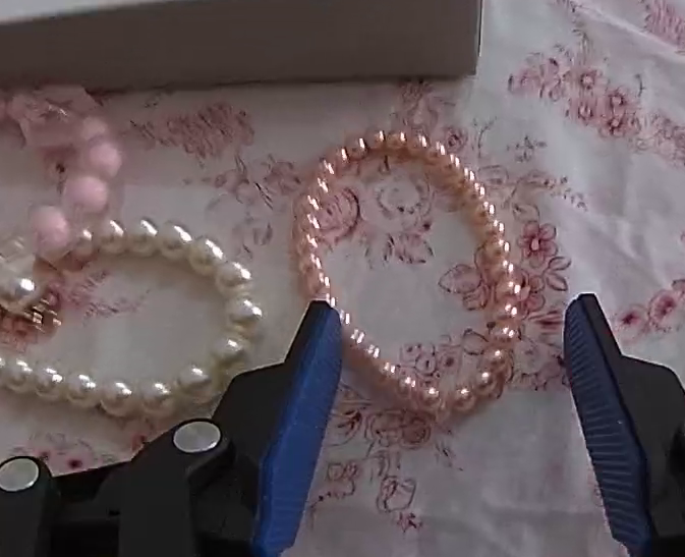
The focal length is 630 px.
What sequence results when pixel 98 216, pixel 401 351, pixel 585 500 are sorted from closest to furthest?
pixel 585 500 < pixel 401 351 < pixel 98 216

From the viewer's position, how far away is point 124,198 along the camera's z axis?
0.528 ft

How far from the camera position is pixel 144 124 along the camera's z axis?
0.172 metres

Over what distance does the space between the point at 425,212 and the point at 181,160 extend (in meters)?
0.068

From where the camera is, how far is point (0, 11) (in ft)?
0.706

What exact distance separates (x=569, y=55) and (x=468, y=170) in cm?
5.3

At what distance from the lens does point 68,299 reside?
149 millimetres

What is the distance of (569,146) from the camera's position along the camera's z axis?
0.149m

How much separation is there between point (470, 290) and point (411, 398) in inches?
1.09

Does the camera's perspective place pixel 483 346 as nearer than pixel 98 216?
Yes

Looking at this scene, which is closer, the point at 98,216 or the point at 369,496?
the point at 369,496

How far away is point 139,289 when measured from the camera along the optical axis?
148mm

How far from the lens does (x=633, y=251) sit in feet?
0.436

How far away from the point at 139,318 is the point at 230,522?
0.083m

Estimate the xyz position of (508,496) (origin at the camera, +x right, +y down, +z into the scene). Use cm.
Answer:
(3.0, 4.3, 11.4)

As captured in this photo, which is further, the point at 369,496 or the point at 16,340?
the point at 16,340

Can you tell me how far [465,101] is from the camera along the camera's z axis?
6.31 inches

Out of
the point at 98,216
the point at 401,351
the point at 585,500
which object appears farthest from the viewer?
the point at 98,216

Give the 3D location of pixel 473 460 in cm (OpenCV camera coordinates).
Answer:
(2.4, 3.6, 11.9)

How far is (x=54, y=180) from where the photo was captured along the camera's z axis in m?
0.168

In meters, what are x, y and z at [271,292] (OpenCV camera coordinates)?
(-0.016, 0.003, 0.142)

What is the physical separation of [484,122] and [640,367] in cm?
8.6

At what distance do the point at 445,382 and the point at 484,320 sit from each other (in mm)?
16
